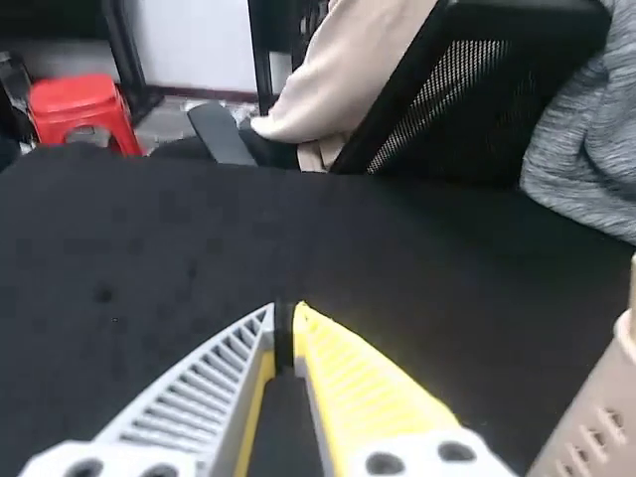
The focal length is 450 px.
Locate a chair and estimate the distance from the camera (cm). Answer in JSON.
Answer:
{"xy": [477, 89], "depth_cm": 43.5}

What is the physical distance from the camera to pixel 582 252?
0.40 m

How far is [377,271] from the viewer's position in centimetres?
38.8

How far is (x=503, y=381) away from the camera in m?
0.31

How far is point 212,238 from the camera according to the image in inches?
16.56

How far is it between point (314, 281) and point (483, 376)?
0.478 feet

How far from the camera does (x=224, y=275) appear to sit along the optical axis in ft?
1.27

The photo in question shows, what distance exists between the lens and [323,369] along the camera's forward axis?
0.340ft

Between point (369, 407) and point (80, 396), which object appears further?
point (80, 396)

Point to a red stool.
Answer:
(75, 104)

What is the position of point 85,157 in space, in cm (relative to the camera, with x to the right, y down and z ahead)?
(-25.4, -8.6, 52.1)

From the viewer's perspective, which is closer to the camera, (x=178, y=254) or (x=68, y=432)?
(x=68, y=432)

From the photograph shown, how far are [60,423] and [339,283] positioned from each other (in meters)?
0.22

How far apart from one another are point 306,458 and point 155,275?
19.7 cm

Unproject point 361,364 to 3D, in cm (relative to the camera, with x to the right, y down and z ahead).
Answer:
(1.2, 3.0, 10.3)

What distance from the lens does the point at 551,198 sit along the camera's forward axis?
1.464 feet

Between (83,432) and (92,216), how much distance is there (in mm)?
223

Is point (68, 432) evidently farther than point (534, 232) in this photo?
No

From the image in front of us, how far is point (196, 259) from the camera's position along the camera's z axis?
40.1cm
